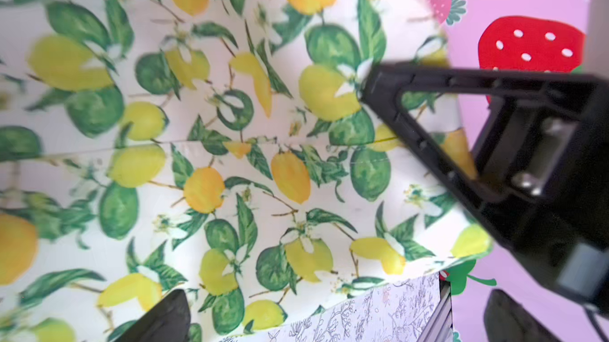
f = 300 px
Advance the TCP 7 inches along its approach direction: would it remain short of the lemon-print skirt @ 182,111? No
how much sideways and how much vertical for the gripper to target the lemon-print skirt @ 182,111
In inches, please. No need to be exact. 3 inches left, then 1 inch up
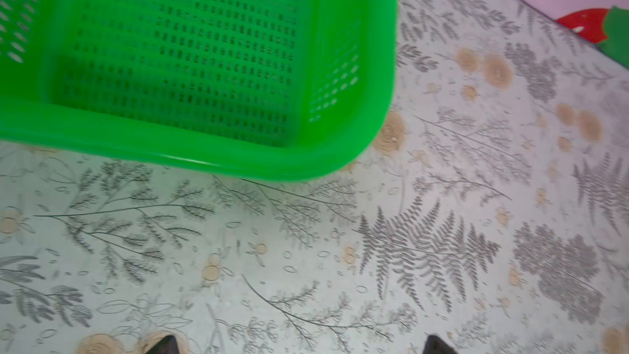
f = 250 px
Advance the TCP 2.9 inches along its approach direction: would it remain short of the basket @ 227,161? No
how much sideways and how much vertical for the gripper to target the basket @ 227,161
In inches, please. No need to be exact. 1 inch left, then 2 inches up
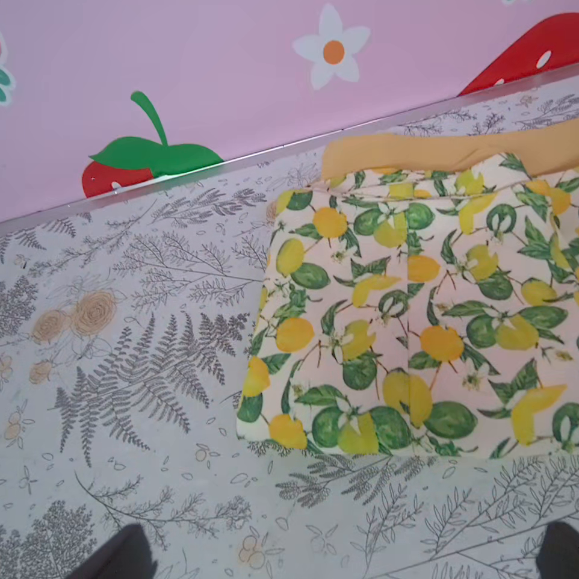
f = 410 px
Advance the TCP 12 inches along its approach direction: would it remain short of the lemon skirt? No
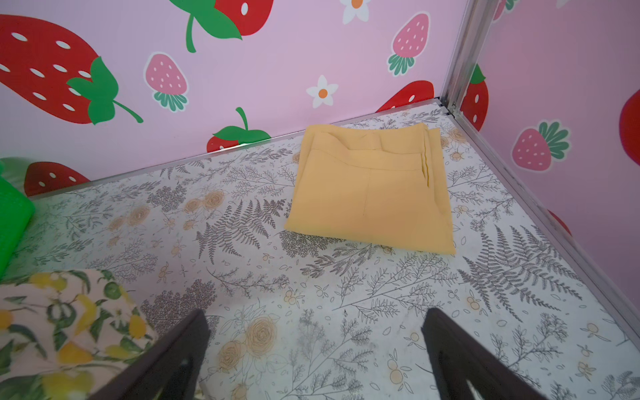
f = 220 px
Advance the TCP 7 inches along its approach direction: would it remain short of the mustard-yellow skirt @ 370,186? Yes
